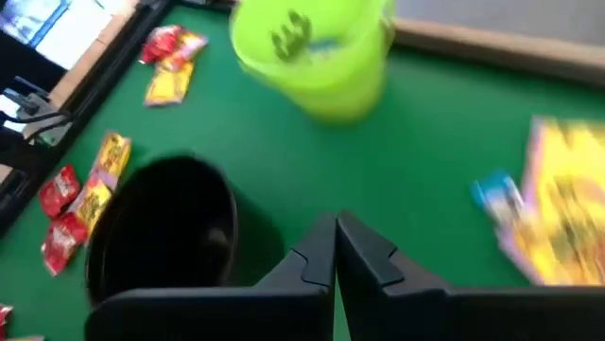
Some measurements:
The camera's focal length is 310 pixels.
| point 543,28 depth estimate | 11.7 inches. |
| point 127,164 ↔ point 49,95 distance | 13.6 inches. |
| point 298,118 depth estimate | 14.6 inches. |
